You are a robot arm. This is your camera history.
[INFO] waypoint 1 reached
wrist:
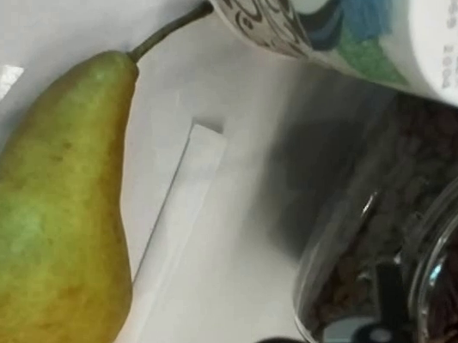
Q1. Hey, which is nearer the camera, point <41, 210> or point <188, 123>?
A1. Point <41, 210>, by the look of it.

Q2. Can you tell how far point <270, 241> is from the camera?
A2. Estimated at 29.3 cm.

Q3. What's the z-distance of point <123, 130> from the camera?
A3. 22.2 cm or so.

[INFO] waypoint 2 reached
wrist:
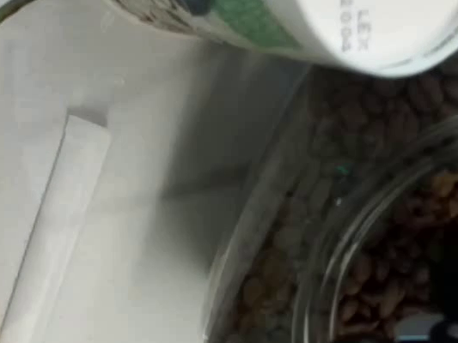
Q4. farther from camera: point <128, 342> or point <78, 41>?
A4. Point <128, 342> is the farther one.

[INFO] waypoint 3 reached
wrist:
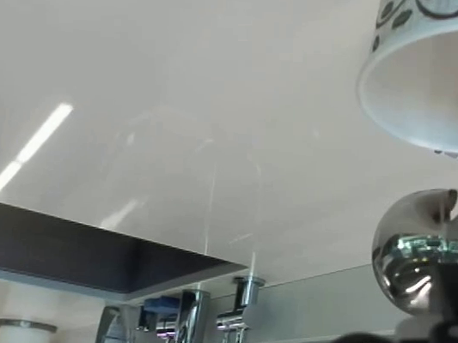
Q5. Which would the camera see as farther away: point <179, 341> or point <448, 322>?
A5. The more distant is point <179, 341>.

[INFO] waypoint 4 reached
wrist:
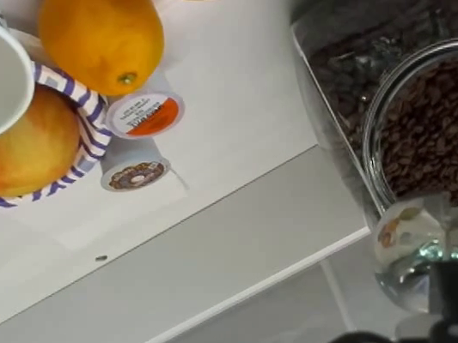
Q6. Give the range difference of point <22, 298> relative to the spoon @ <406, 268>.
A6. 50.7 cm more distance.

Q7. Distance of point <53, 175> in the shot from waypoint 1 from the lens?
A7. Depth: 20.8 cm.

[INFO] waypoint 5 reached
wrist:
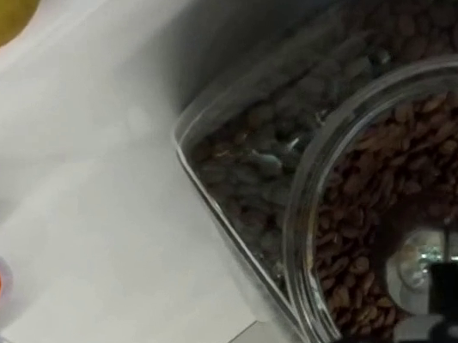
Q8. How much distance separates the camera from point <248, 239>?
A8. Estimated at 22.9 cm.

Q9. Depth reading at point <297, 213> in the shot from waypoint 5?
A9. Depth: 20.3 cm.

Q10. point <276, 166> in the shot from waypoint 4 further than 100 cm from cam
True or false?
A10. false

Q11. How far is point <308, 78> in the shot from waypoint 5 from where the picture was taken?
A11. 23.4 cm or so.

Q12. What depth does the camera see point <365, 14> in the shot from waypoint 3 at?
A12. That's 35.3 cm.

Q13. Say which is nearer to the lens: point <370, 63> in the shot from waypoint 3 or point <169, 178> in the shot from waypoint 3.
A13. That would be point <370, 63> in the shot from waypoint 3.

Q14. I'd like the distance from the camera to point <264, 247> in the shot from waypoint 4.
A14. It's 60.5 cm away.

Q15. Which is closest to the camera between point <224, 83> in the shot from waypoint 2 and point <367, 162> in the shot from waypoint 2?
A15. Point <367, 162> in the shot from waypoint 2 is closer.

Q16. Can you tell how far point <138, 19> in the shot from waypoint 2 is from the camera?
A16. Depth: 21.5 cm.

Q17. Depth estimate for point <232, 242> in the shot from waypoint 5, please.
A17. It's 24.4 cm away.

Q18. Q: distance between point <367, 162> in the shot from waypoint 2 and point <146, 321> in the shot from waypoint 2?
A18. Roughly 13.6 cm.

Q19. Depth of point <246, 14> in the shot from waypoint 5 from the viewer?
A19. Its depth is about 29.1 cm.

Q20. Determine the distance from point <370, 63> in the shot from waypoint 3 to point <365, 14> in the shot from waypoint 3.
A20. Approximately 16.5 cm.

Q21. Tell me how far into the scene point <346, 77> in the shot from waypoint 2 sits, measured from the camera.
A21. 18.9 cm, roughly.

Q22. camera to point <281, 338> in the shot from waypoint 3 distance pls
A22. Somewhere near 91.1 cm.

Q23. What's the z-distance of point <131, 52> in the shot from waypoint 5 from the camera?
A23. Roughly 28.2 cm from the viewpoint.

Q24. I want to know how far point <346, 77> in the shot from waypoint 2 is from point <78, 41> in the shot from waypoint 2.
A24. About 8.8 cm apart.

